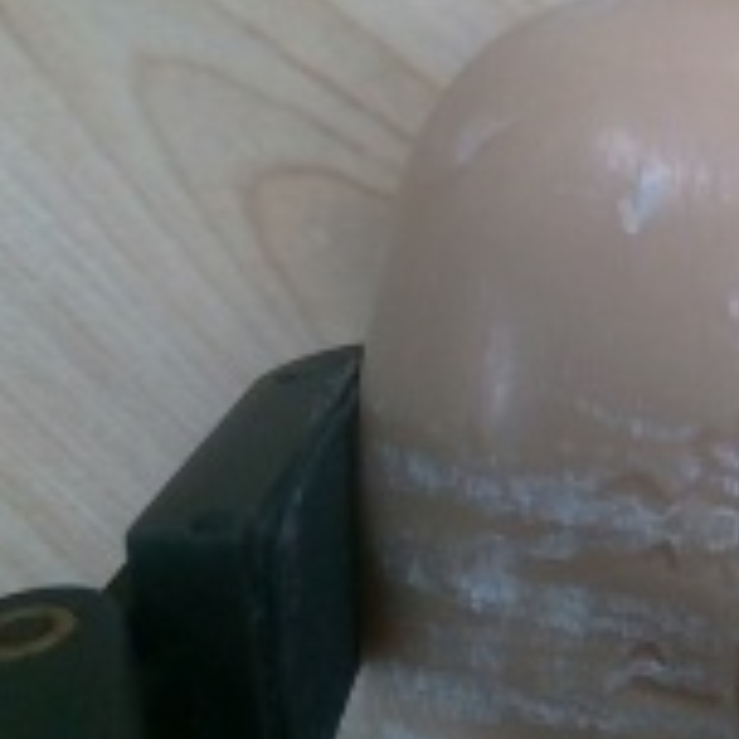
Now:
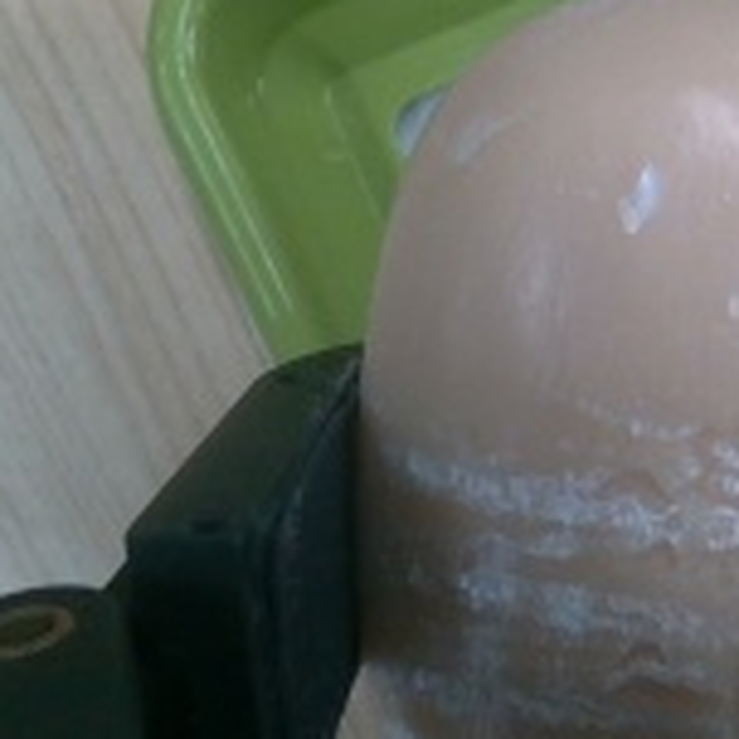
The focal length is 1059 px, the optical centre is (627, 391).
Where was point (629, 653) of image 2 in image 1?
moved
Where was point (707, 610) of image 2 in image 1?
moved
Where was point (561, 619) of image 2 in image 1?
moved
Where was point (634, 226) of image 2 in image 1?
moved
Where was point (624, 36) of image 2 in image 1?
moved
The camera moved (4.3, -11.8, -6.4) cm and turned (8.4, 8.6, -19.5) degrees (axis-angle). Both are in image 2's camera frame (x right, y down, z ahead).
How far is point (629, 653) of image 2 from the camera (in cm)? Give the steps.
Match in image 1: it moved, so can't triangulate
Depth by eye: about 7.0 cm
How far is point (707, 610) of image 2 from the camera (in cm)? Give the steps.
Match in image 1: it moved, so can't triangulate
Depth by eye: about 7.0 cm
